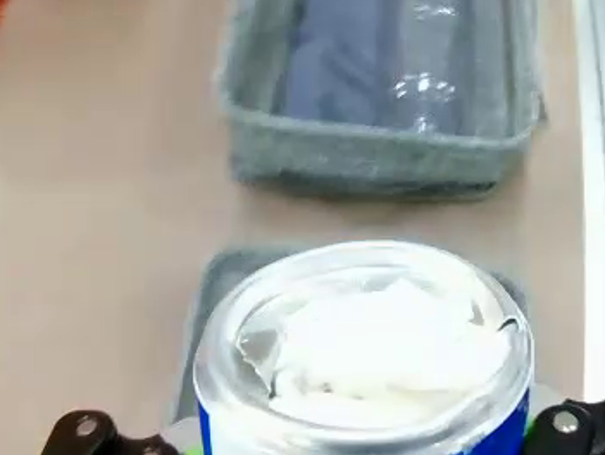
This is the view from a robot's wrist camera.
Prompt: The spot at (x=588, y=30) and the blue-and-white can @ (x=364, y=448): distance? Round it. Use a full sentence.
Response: The segment joining the spot at (x=588, y=30) and the blue-and-white can @ (x=364, y=448) has a length of 28 inches.

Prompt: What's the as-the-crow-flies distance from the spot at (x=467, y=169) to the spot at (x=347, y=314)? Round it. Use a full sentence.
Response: The actual distance between the spot at (x=467, y=169) and the spot at (x=347, y=314) is close to 13 inches.

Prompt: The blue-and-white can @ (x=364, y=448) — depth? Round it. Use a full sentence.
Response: The z-distance from the camera to the blue-and-white can @ (x=364, y=448) is 3 inches.

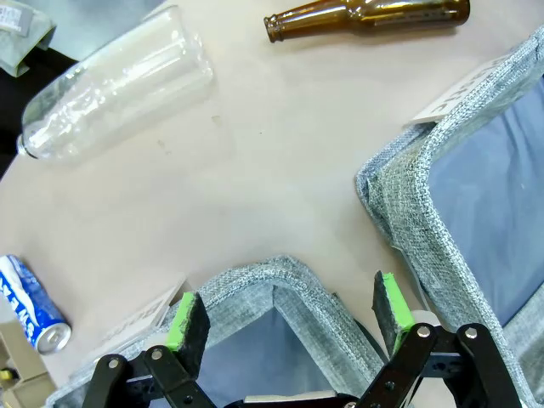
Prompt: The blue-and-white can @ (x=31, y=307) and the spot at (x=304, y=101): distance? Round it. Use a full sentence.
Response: The segment joining the blue-and-white can @ (x=31, y=307) and the spot at (x=304, y=101) has a length of 14 inches.

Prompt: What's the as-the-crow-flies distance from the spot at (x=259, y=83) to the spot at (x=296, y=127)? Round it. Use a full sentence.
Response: The actual distance between the spot at (x=259, y=83) and the spot at (x=296, y=127) is close to 2 inches.

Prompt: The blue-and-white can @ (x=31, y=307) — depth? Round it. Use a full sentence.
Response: The z-distance from the camera to the blue-and-white can @ (x=31, y=307) is 10 inches.

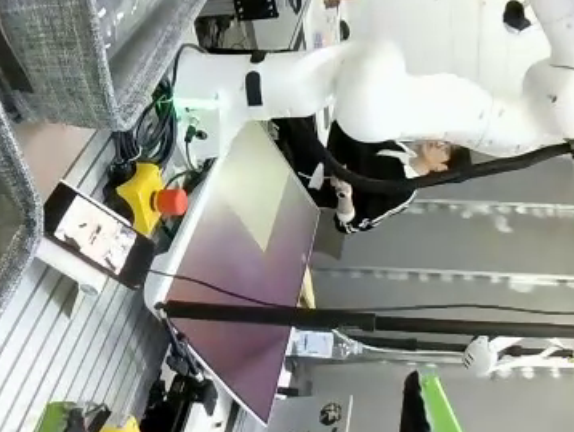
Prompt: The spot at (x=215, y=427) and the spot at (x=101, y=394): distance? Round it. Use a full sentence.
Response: The segment joining the spot at (x=215, y=427) and the spot at (x=101, y=394) has a length of 11 inches.

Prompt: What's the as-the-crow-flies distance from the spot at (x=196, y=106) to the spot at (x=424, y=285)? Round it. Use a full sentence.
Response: The actual distance between the spot at (x=196, y=106) and the spot at (x=424, y=285) is close to 98 inches.

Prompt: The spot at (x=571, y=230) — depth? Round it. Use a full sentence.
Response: The z-distance from the camera to the spot at (x=571, y=230) is 129 inches.

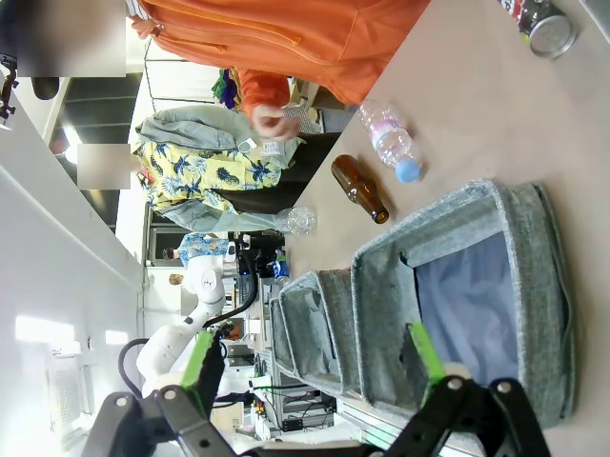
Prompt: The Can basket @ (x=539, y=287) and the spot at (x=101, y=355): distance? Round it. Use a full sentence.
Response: The segment joining the Can basket @ (x=539, y=287) and the spot at (x=101, y=355) has a length of 163 inches.

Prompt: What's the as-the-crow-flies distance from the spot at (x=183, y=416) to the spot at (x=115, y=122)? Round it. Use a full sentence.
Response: The actual distance between the spot at (x=183, y=416) and the spot at (x=115, y=122) is close to 195 inches.

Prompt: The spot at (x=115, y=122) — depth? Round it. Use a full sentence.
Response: The z-distance from the camera to the spot at (x=115, y=122) is 158 inches.

